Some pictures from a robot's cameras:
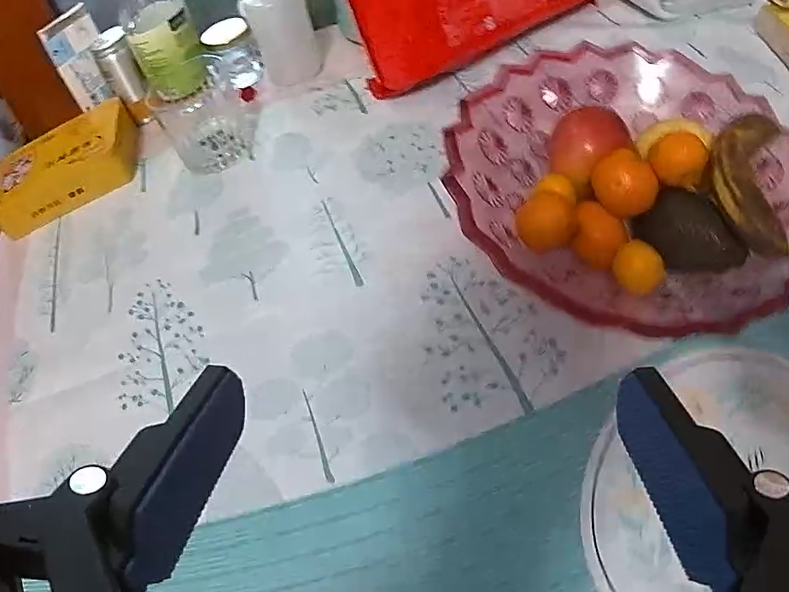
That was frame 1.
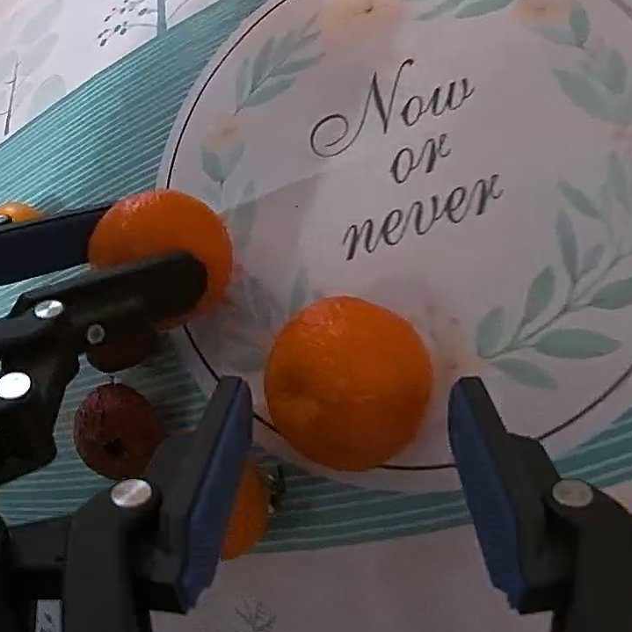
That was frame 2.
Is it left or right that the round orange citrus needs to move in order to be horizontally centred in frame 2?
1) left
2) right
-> 2)
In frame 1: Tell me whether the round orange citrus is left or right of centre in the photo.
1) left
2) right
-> 2)
